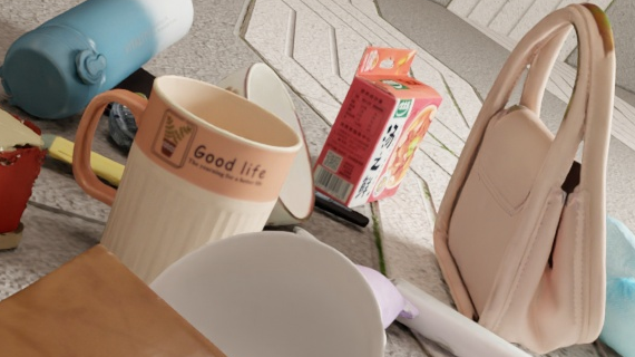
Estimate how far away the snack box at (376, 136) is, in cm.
87.5
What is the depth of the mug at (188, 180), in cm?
56.9
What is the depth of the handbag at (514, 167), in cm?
74.3
